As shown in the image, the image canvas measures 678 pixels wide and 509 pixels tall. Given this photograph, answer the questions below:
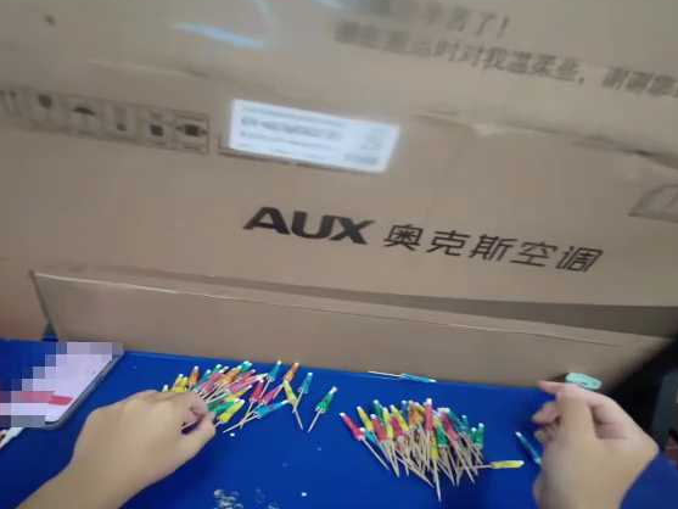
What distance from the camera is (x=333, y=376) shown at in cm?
51.7

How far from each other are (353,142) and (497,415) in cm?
46.6

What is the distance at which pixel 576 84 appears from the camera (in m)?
0.392

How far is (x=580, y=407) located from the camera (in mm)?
314

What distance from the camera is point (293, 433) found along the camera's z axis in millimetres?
394

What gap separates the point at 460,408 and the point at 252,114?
1.656ft

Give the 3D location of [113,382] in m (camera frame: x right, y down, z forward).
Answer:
(-0.284, 0.209, 0.429)

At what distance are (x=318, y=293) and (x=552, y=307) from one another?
29.2 centimetres

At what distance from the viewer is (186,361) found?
0.493 m

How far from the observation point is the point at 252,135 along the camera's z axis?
37.0cm

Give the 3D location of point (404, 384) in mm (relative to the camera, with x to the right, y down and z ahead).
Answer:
(93, 243, 533)

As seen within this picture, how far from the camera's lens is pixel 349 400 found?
0.468 metres

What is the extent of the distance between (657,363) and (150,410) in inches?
26.33

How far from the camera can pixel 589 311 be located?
0.519 m

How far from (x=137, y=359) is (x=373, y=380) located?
1.072ft

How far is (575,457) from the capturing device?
0.922ft

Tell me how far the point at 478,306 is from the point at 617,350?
22.2 cm

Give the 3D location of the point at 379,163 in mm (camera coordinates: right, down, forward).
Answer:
(34, -106, 394)
